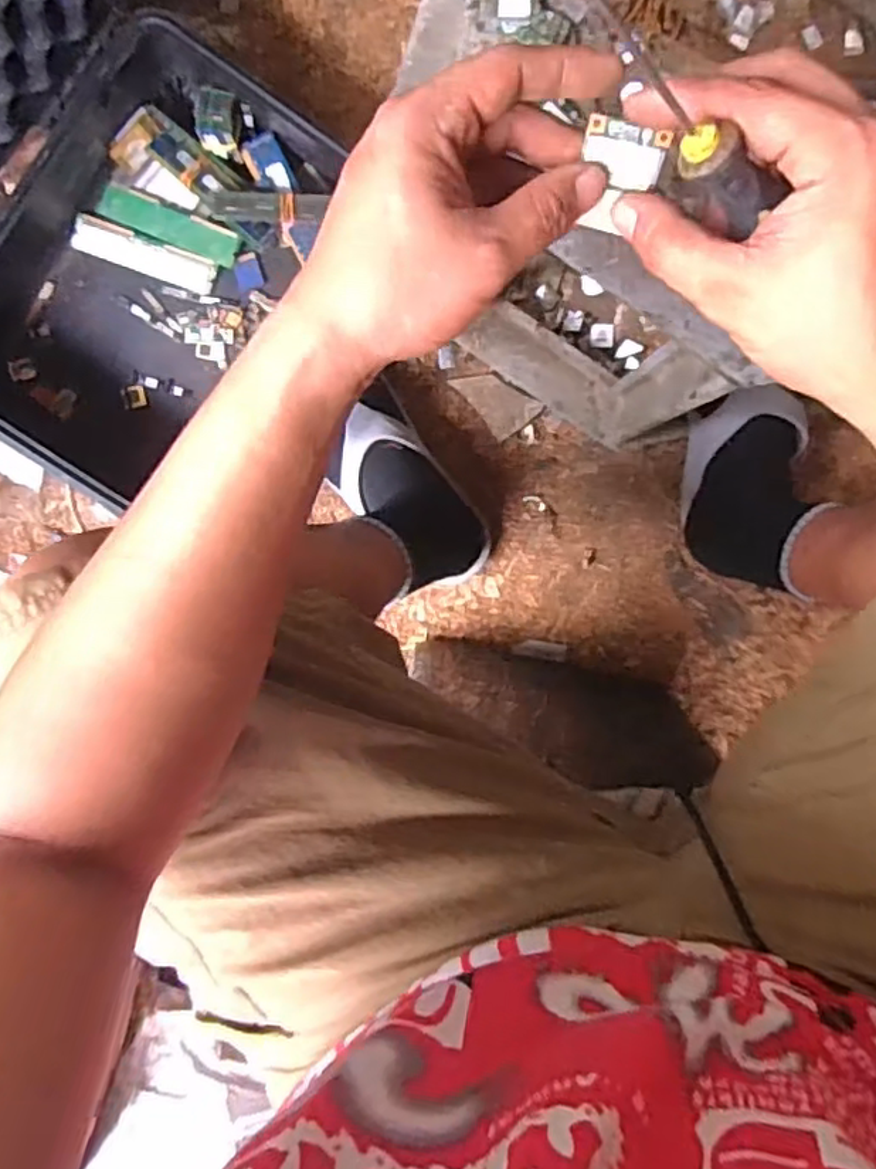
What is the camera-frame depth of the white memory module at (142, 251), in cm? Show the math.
Edges: (74, 230), (215, 282)
Real span parallel to the image plane ≈ 14.0 cm
Span in the image = √((215 - 74)² + (282 - 230)²) = 150 px
Focal length ≈ 790 px
Distance = focal length · real span / span in the image = 790 · 14.0 / 150 = 73.7 cm
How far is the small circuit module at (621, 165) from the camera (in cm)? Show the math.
Edges: (631, 122), (602, 232)
Real span parallel to the image plane ≈ 4.2 cm
Span in the image = √((631 - 602)² + (232 - 122)²) = 114 px
Distance = focal length · real span / span in the image = 790 · 4.2 / 114 = 29.1 cm
